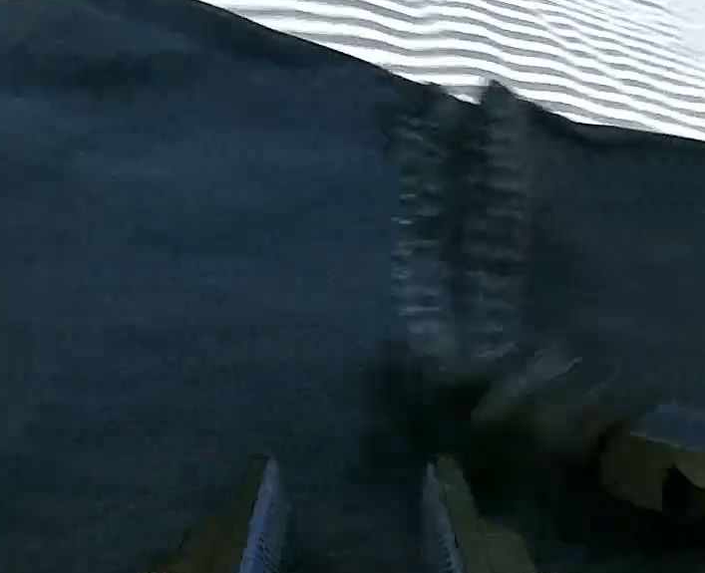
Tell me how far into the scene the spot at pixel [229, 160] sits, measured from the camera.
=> About 0.216 metres.
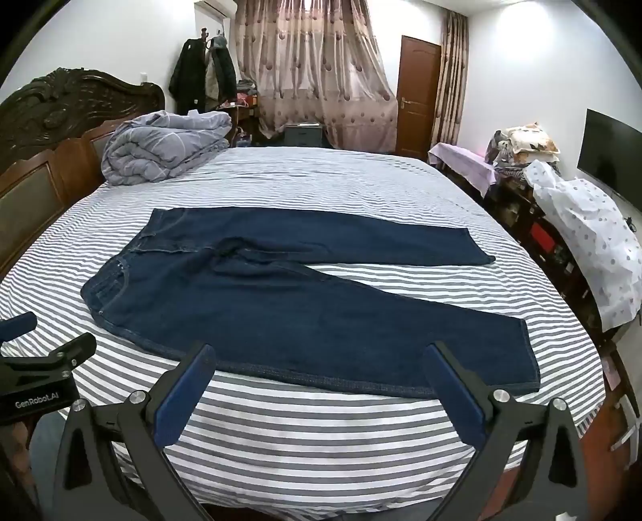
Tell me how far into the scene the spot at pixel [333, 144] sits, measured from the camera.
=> About 3.224 metres.
